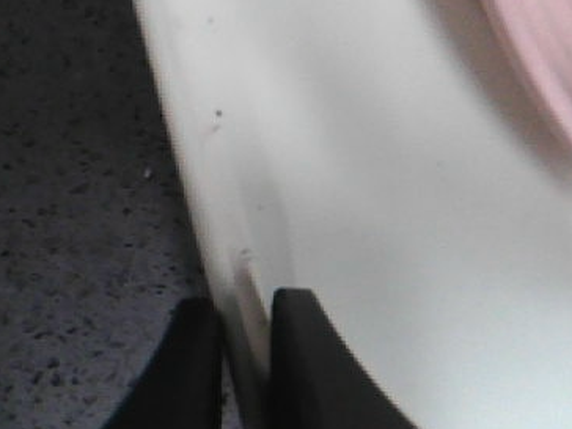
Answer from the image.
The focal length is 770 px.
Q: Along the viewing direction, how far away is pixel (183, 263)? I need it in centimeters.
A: Approx. 14.6 centimetres
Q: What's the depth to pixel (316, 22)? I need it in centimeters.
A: Approx. 14.0 centimetres
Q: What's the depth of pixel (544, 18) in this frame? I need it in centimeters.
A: Approx. 13.8 centimetres
